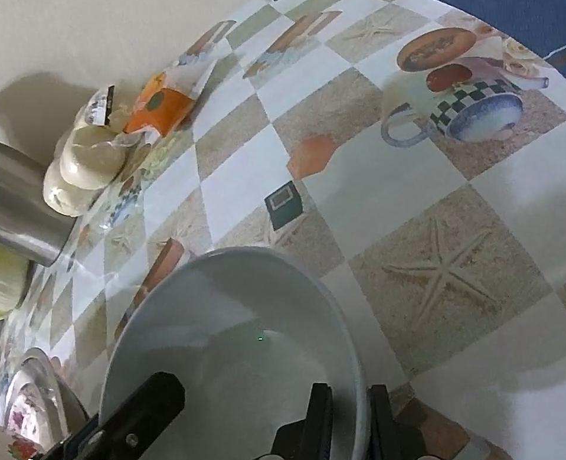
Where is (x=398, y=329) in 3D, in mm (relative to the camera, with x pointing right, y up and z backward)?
(45, -39, -133)

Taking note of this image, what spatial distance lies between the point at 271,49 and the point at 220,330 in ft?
0.883

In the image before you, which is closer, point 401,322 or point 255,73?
point 401,322

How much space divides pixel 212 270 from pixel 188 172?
0.541 feet

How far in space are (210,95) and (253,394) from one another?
0.286 meters

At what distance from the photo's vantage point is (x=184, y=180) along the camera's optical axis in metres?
0.281

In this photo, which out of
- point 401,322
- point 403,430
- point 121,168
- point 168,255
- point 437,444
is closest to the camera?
point 403,430

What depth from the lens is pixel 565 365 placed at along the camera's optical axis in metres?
0.089

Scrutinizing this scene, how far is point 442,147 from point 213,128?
193mm

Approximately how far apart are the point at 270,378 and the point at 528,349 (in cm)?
10.0

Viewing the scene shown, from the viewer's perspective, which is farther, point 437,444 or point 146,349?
point 146,349

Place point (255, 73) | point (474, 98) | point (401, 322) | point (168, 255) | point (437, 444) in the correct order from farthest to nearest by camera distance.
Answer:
point (255, 73) > point (168, 255) > point (474, 98) > point (401, 322) > point (437, 444)

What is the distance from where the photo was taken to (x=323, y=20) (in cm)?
28.7

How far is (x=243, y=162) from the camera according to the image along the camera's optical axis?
0.793ft

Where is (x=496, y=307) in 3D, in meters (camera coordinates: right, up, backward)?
(0.078, -0.026, -0.114)

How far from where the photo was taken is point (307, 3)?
12.92 inches

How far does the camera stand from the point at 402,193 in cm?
16.0

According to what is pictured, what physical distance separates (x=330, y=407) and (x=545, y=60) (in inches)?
8.07

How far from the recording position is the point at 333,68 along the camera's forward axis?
9.31 inches

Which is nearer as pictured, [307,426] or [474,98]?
[307,426]

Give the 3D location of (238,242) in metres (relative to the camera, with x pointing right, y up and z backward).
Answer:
(-0.025, -0.007, -0.208)

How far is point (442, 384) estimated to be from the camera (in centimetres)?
11.3

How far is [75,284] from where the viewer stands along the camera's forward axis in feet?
1.118
